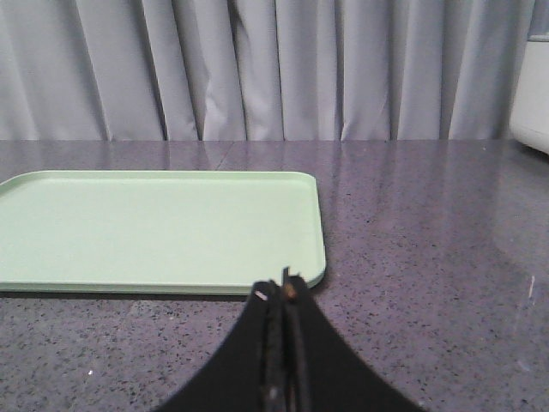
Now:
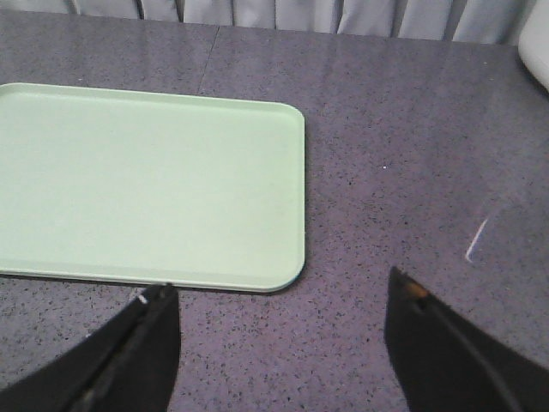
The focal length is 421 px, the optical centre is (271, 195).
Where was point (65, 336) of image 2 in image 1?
[52, 341]
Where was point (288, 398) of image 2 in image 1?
hidden
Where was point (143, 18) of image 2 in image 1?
[167, 139]
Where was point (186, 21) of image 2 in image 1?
[205, 139]
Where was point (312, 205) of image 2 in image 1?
[330, 236]
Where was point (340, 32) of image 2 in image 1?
[343, 138]
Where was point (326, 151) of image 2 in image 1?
[340, 202]
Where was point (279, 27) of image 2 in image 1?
[287, 139]
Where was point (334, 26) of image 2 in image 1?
[338, 133]
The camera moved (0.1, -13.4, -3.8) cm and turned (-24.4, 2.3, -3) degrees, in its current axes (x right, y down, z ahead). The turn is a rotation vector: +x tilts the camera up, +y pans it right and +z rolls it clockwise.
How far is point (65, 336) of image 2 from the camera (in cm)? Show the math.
Same point in image 1: (52, 341)
Lens distortion: small
Corrected for the turn = (52, 341) rotated by (24.4, -2.3, 3) degrees = (38, 146)
Parallax in y = 146 − 336 = -190 px
Pixels from centre = 146 − 195 = -49 px
Depth = (focal length × move down − pixels from centre × move ahead) ÷ parallax = (421 × (-13.4) − (-49) × (-3.8)) ÷ (-190) = (-5641.4 − 186.2) ÷ (-190) = -5827.6 ÷ (-190) = 30.7 cm
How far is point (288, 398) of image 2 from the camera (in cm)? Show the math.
Same point in image 1: hidden, so can't triangulate
Estimated depth ≈ 28.5 cm
